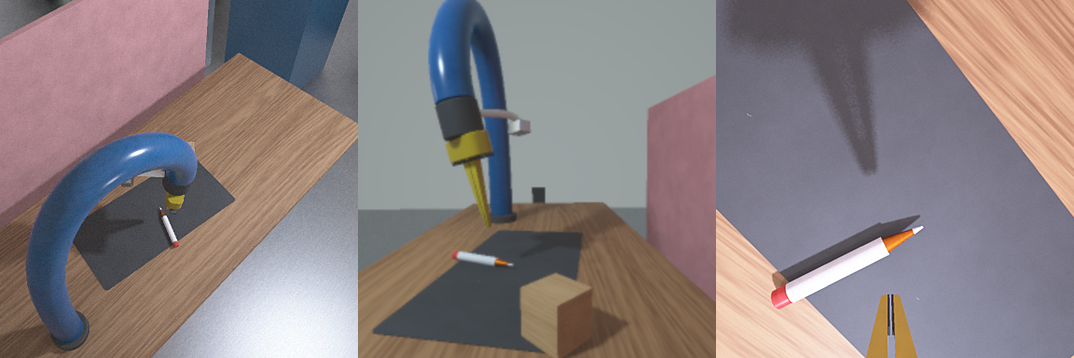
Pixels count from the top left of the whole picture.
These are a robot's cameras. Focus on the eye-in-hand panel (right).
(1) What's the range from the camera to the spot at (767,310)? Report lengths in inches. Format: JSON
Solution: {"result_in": 9.0}
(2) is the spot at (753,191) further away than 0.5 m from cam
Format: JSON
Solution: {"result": false}
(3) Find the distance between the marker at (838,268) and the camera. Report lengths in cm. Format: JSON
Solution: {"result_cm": 21.8}
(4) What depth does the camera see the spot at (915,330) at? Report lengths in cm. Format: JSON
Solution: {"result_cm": 24.8}
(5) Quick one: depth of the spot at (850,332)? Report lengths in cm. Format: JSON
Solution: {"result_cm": 23.9}
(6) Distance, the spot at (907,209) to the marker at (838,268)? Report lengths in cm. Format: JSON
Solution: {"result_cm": 7.2}
